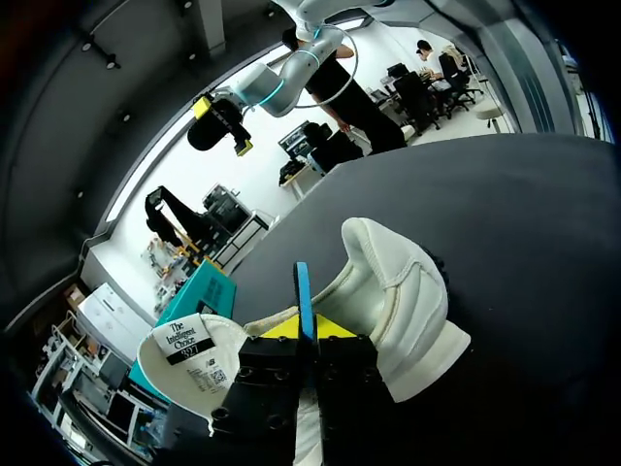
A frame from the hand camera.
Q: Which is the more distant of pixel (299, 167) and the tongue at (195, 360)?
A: pixel (299, 167)
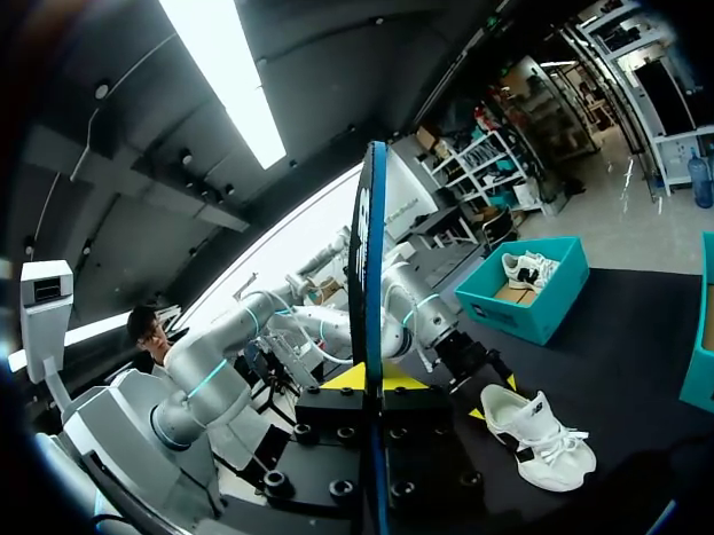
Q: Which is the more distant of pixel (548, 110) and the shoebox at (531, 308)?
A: pixel (548, 110)
